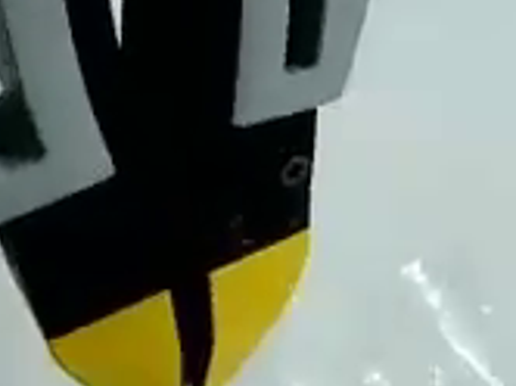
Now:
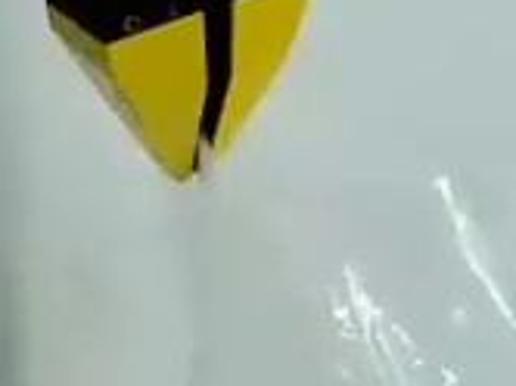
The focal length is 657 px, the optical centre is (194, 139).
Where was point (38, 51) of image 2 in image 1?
hidden
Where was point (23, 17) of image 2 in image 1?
hidden
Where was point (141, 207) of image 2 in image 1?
hidden
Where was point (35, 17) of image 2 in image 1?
hidden
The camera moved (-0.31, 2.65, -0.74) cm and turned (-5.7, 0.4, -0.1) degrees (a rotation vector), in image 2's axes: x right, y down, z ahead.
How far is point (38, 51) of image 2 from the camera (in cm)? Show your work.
In image 1: hidden, so can't triangulate
Depth: about 23.0 cm
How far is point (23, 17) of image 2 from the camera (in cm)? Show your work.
In image 1: hidden, so can't triangulate
Depth: about 23.5 cm
